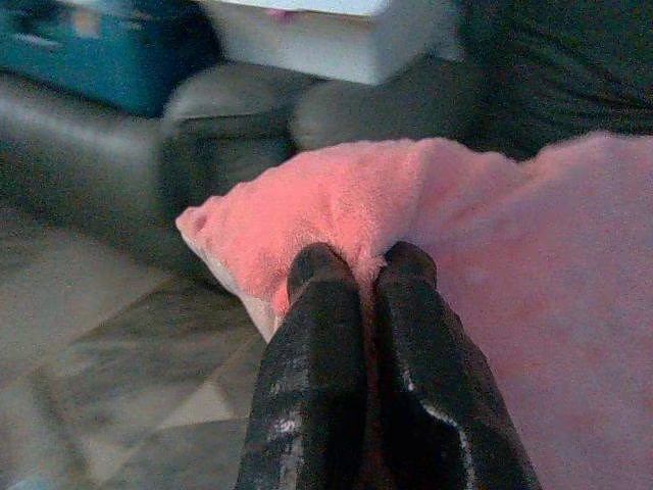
In this image, the depth of the spot at 371,88 is roughly 65cm.
Between the spot at 595,263 and the spot at 487,21, the one that lies farther from the camera is the spot at 487,21.
The spot at 146,140 lies at roughly 79cm from the camera.
distance from the spot at 44,409 to the spot at 487,21 is roughly 128cm
From the lens, the spot at 214,339 is about 101cm away.
Relative to the camera, the spot at 44,409 sits at a depth of 86cm.
The actual distance between the spot at 565,300 and the spot at 371,88 is close to 60cm.
